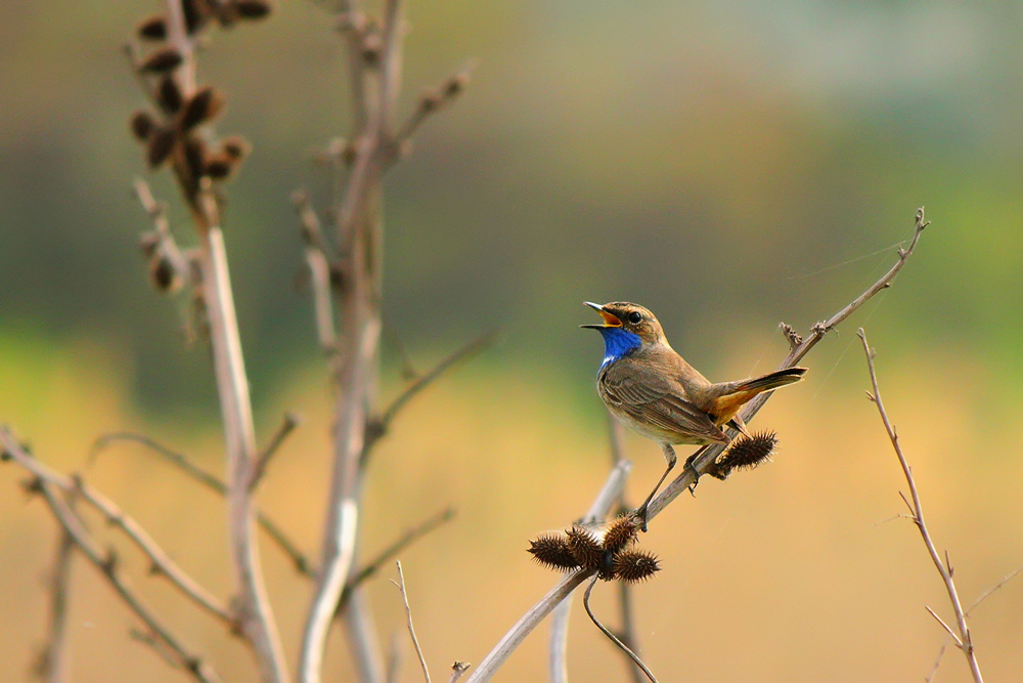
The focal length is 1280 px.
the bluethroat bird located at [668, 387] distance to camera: 0.71 m
